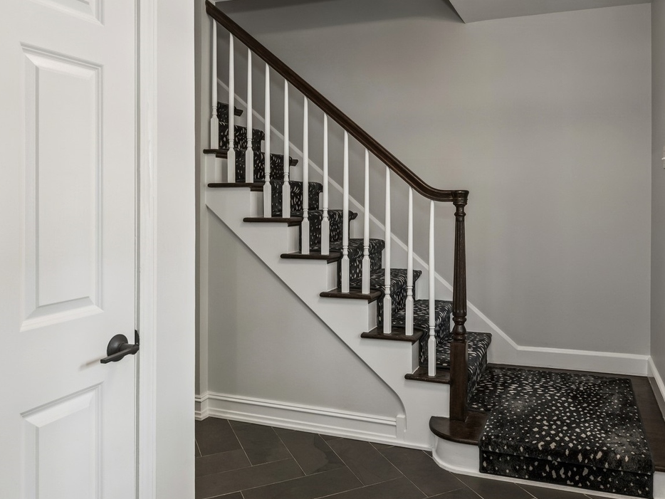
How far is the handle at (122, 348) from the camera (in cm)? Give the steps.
Edges: (101, 359), (138, 351)
True size ≈ 9.2 cm
Size in pixels = √((138 - 101)² + (359 - 351)²) = 38 px
Focal length ≈ 540 px
Depth = focal length · true size / size in pixels = 540 · 9.2 / 38 = 130.7 cm
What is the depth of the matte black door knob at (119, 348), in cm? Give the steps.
Edges: (100, 359), (138, 351)
True size ≈ 9.2 cm
Size in pixels = √((138 - 100)² + (359 - 351)²) = 39 px
Depth = focal length · true size / size in pixels = 540 · 9.2 / 39 = 127.4 cm
